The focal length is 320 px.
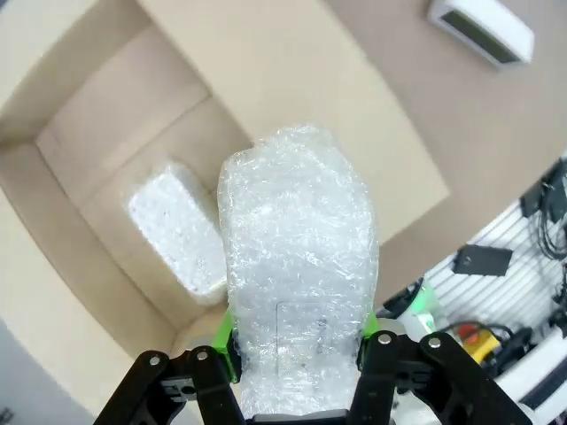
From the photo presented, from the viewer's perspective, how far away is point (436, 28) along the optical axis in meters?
0.329

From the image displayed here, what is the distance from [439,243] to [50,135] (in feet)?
1.815

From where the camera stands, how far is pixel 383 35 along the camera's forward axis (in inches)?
13.09

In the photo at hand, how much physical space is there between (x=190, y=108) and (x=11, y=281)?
301 mm

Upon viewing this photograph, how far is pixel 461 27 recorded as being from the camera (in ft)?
0.980

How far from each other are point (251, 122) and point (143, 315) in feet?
0.932

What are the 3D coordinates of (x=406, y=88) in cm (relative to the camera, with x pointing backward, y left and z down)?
(-35.1, -15.1, -15.5)

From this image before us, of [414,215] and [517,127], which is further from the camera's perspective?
[517,127]

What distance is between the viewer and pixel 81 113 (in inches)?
13.27

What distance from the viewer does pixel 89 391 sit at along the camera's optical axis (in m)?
0.305

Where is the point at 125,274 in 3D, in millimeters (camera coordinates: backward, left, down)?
(-389, 210, 80)

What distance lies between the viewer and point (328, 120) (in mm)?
253

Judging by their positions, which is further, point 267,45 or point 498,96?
point 498,96

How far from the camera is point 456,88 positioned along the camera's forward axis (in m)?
0.350

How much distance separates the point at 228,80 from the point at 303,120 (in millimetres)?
71

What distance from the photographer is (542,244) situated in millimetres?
555

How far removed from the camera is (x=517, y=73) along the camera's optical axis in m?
0.342

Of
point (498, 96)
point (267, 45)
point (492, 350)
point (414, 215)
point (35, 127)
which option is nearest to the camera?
point (267, 45)

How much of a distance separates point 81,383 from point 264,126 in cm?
37.0

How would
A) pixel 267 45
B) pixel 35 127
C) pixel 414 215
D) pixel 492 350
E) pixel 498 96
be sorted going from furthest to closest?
pixel 492 350 → pixel 498 96 → pixel 35 127 → pixel 414 215 → pixel 267 45

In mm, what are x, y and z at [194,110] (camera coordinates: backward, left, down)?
(-344, 100, -120)

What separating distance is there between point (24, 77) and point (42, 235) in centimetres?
17.5

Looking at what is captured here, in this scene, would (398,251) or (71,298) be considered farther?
(398,251)
